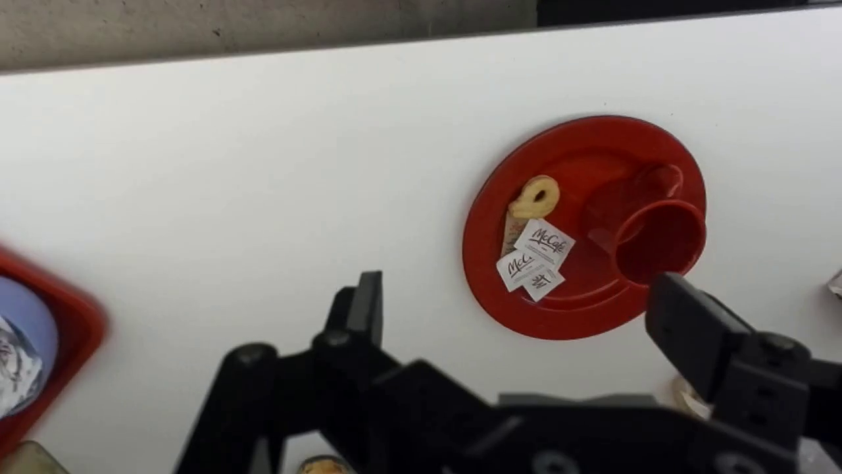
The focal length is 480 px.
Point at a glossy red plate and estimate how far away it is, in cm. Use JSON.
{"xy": [483, 243], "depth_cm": 50.4}
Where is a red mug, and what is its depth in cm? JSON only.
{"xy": [660, 240], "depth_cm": 50.0}
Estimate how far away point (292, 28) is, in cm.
124.5
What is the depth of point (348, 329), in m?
0.120
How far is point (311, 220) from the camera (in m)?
0.486
